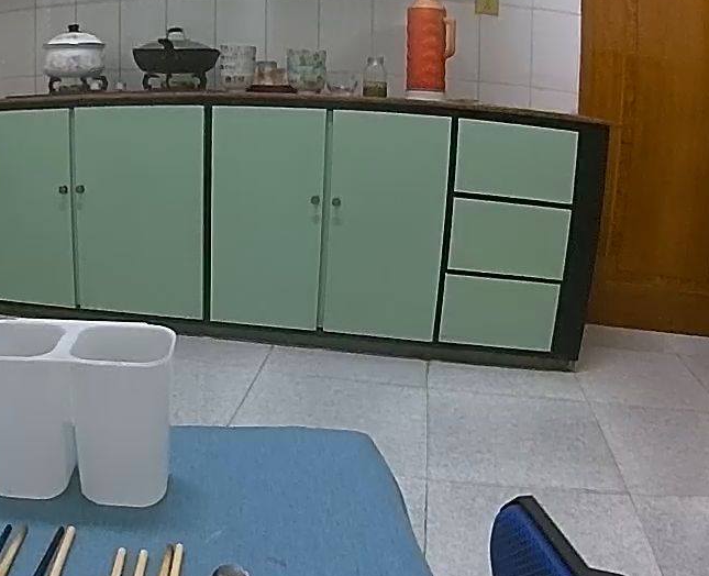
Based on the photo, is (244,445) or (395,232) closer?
(244,445)

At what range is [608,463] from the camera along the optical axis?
1573 mm

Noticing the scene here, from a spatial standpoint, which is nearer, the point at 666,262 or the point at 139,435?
the point at 139,435

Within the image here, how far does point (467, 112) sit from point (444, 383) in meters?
0.782

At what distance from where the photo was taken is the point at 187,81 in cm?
220.5

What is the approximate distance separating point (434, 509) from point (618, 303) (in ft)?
5.161

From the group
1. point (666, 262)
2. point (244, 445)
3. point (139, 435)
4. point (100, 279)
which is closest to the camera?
point (139, 435)

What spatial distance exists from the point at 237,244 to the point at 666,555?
149.2cm

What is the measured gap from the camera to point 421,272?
203.8 centimetres

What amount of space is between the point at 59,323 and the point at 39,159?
1823 millimetres

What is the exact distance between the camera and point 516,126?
74.26 inches

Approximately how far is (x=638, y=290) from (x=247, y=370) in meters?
1.605

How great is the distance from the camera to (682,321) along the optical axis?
2581 mm

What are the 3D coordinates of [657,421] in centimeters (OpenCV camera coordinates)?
(89.7, 36.9, 180.0)

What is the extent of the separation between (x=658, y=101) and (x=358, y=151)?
1.280m

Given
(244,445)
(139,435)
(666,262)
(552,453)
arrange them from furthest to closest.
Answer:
(666,262) → (552,453) → (244,445) → (139,435)

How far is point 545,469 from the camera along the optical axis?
59.93 inches

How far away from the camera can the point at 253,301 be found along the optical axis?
2116 mm

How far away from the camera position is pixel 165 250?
2.093m

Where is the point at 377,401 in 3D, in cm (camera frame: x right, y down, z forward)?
(6.6, 30.4, 180.7)

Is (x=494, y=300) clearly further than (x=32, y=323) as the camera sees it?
Yes

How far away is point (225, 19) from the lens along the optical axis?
2388mm

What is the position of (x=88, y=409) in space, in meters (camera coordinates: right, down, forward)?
(-0.179, 0.083, 0.427)
